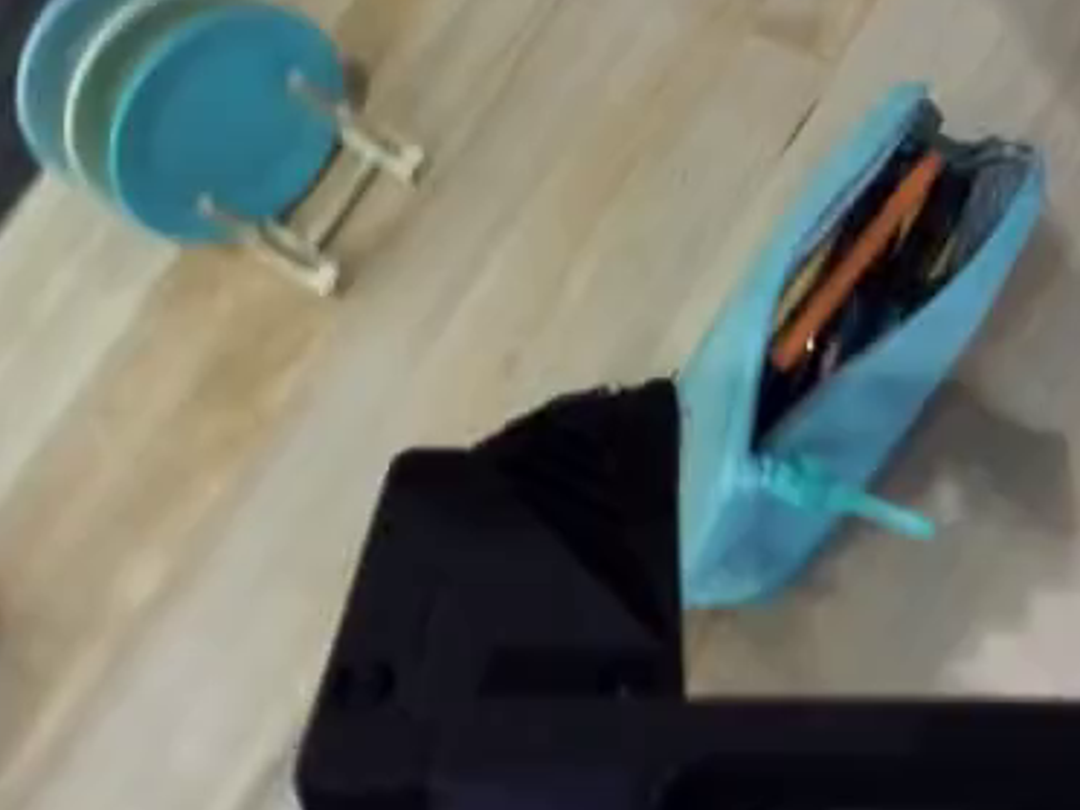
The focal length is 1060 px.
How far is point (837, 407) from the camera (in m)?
0.392
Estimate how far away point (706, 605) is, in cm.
46.8
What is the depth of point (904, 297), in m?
0.443
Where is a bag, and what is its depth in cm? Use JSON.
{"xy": [770, 483], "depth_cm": 37.8}
